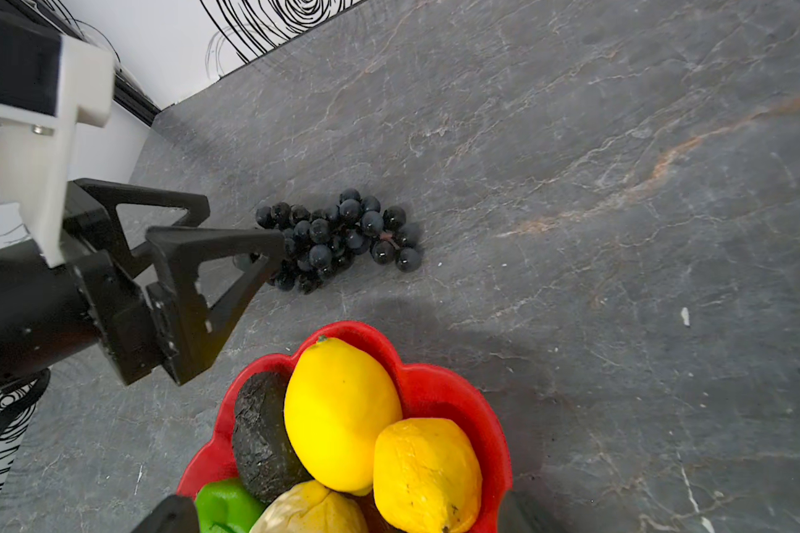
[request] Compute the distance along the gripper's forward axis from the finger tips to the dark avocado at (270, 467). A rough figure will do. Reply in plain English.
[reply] The approach depth from the fingertips to the dark avocado at (270, 467) is about 12 centimeters.
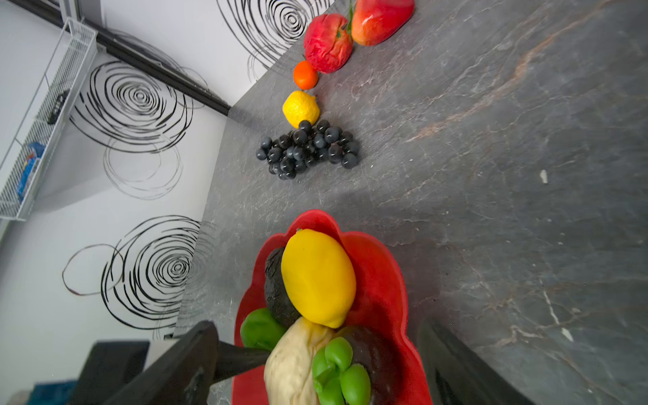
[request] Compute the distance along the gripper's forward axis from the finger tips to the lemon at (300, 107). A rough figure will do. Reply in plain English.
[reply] The approach depth from the fingertips to the lemon at (300, 107) is about 30 centimeters.
